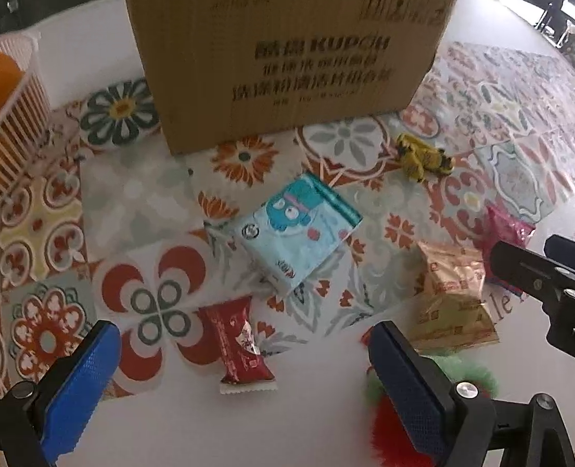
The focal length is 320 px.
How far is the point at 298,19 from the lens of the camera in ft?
0.527

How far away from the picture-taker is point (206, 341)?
0.193 metres

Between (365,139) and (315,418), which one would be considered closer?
(315,418)

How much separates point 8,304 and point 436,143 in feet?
1.345

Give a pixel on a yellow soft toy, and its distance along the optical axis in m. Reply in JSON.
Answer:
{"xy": [423, 155], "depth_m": 0.251}

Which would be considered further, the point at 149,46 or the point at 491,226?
the point at 491,226

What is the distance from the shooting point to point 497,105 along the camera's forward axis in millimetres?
338

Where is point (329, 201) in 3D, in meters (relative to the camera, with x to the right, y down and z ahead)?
(0.028, -0.021, 0.211)

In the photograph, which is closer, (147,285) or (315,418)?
(315,418)

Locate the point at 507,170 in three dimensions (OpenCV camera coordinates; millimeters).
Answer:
(248, -69, 290)

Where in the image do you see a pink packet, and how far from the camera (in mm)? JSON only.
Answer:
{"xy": [506, 231], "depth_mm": 228}

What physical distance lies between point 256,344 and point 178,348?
5.1 centimetres

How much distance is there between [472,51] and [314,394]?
53.1 centimetres

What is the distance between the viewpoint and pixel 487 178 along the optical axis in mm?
278

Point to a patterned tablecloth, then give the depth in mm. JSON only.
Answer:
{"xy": [144, 205], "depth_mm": 225}

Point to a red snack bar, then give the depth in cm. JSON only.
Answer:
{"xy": [243, 350], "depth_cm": 17.6}

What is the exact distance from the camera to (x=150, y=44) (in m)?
0.141

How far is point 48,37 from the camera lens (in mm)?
317

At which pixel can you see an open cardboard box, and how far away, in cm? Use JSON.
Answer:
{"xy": [280, 38], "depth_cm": 17.0}

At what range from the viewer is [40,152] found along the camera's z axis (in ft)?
0.767

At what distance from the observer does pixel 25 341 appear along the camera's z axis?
169 mm

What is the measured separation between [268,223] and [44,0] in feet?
1.893

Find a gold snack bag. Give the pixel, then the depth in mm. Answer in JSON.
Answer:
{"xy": [454, 298], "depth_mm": 190}
